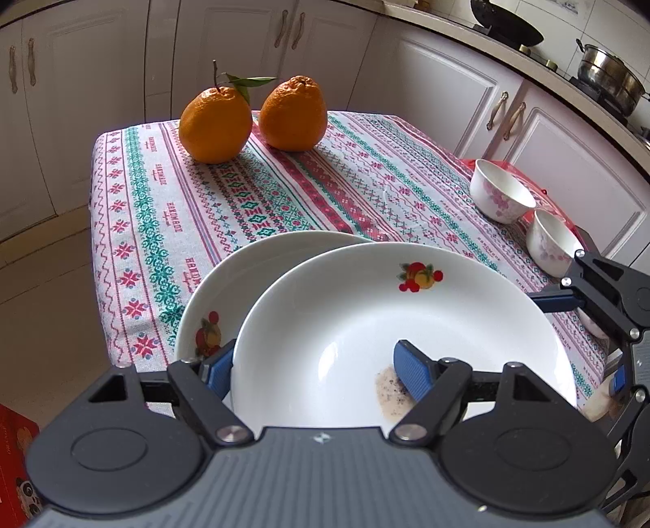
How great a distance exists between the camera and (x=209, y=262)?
0.21m

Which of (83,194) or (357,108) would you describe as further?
(357,108)

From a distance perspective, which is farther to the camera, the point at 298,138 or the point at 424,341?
the point at 298,138

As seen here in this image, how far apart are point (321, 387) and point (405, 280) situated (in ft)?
0.27

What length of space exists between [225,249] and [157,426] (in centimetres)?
18.0

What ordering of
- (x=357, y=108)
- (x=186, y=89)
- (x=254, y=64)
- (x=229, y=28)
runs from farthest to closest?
(x=357, y=108) > (x=254, y=64) > (x=186, y=89) > (x=229, y=28)

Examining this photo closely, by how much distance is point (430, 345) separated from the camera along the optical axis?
16.6 centimetres

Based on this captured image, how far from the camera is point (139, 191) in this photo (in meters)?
0.24

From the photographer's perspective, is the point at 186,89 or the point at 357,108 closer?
the point at 186,89

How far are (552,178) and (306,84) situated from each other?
0.80 m

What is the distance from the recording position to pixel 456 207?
374 mm

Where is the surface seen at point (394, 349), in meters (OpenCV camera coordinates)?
(0.037, 0.039, 0.149)

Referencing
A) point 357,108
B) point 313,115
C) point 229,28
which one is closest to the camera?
point 313,115

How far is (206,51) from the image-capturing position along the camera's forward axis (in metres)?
0.68

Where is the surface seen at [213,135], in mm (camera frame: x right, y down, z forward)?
(-105, -133, 258)

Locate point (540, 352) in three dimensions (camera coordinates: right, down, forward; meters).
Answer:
(0.126, 0.046, 0.138)

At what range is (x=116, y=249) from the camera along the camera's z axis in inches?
7.71

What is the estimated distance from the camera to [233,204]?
0.26 m

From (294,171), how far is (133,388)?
0.933 ft

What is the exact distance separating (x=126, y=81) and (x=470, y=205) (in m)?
0.91

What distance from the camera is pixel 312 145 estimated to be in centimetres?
34.3

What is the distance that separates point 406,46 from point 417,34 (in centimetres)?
7.2

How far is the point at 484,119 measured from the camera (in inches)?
30.03
